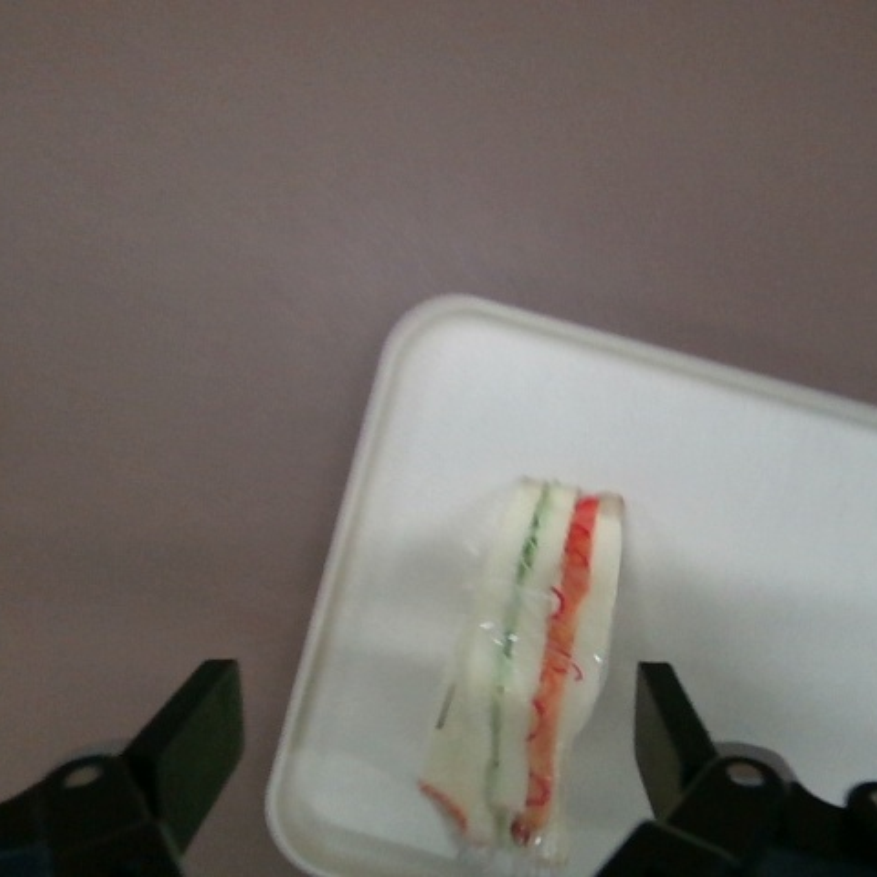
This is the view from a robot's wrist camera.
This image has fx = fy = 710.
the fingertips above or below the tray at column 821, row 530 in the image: below
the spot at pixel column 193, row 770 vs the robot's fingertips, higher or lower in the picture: lower
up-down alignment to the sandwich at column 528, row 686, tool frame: 4.5 cm down
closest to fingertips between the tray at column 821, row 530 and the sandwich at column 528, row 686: sandwich
